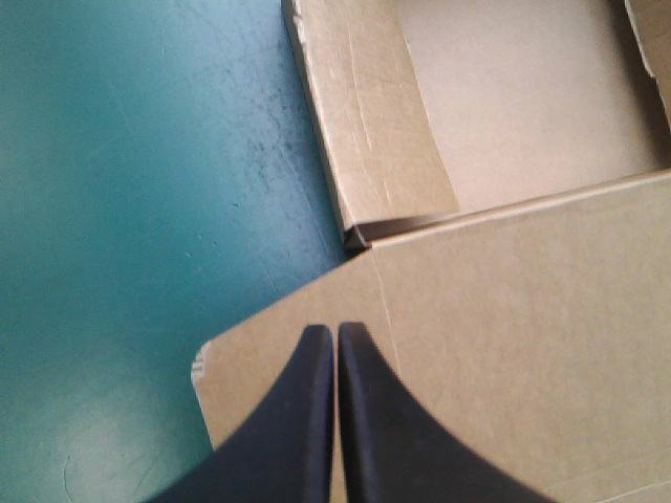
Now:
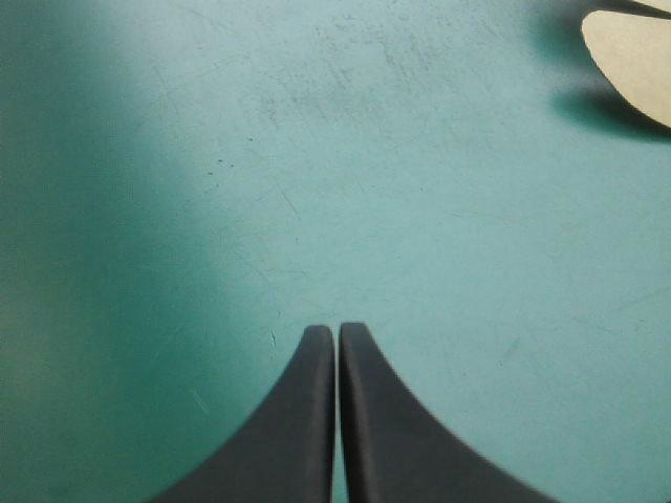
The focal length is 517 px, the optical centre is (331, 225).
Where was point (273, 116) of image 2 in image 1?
[261, 171]
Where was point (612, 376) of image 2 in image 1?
out of view
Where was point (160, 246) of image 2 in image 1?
[138, 351]
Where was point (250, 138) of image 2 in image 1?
[234, 204]
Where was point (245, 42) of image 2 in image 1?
[225, 44]
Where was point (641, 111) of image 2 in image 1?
out of view
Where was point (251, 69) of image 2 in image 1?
[233, 92]
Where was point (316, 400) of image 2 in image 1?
on the gripper
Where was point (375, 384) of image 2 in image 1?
on the gripper
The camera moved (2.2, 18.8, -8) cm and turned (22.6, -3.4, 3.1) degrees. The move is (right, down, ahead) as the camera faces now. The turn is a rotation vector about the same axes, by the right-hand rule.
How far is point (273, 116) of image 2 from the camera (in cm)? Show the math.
Same point in image 1: (261, 171)
Lens distortion: small
Without the rotation = (261, 171) rotated by (-22.6, 3.4, -3.1) degrees = (293, 382)
Disparity in y = 382 - 116 = 266 px
Pixels from centre = 382 - 225 = 157 px
Depth = (focal length * move down - pixels from centre * move ahead) / disparity = (517 * 18.8 - 157 * (-8)) / 266 = (9719.6 - (-1256)) / 266 = 10975.6 / 266 = 41.3 cm
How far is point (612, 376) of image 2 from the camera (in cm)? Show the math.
Same point in image 1: out of view, so can't triangulate
Depth by eye ~ 30.0 cm
